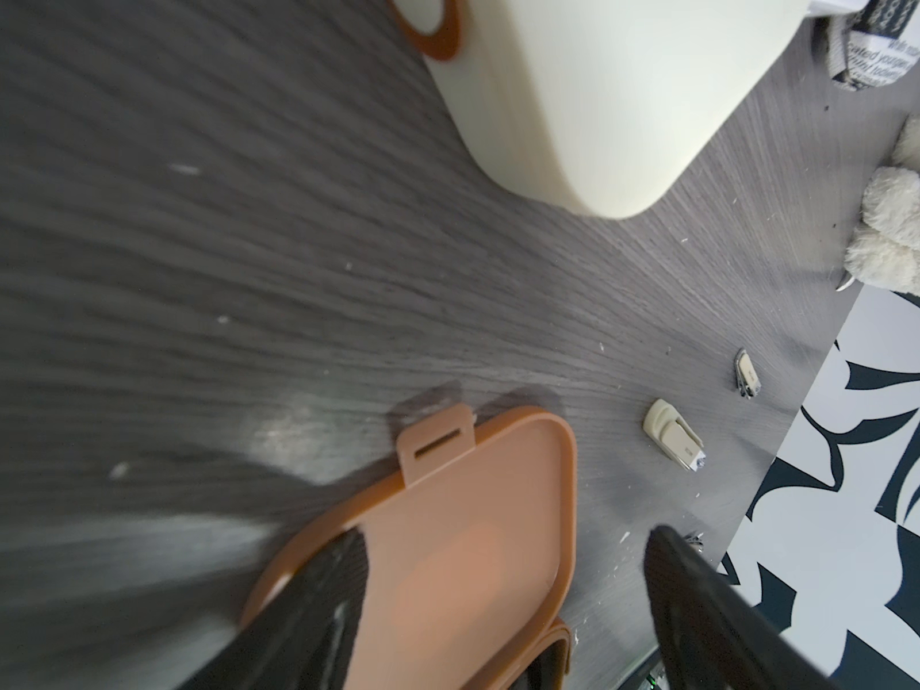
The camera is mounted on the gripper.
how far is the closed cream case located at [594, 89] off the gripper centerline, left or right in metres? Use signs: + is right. 0.015
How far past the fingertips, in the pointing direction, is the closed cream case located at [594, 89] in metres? 0.008
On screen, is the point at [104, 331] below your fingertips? no
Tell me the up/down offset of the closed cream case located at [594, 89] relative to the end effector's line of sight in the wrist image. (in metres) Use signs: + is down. -0.093
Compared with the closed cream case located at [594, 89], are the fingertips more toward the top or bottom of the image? bottom
